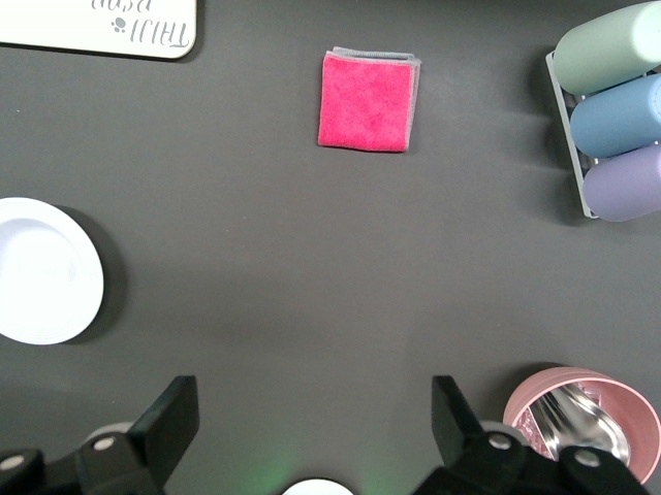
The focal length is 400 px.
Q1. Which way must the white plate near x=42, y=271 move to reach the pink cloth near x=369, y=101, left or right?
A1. right

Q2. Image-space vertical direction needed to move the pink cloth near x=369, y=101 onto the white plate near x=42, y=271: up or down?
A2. down

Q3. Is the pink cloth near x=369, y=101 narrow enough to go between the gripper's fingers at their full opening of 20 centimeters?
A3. Yes.

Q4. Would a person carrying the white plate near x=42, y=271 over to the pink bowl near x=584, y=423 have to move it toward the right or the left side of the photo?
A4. right

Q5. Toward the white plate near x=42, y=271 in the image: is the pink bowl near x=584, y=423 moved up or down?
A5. up

